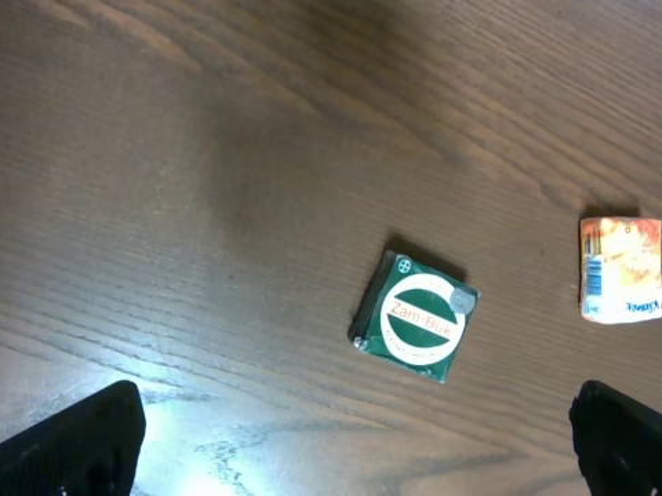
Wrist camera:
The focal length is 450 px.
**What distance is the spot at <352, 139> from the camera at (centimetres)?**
About 28.3 cm.

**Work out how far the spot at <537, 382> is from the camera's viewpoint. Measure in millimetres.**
About 317 mm.

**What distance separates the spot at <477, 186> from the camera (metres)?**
About 0.305 m.

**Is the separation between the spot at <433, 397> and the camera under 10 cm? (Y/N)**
N.

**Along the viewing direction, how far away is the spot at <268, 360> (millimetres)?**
About 271 mm.

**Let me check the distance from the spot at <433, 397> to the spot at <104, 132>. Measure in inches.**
About 10.1 in.

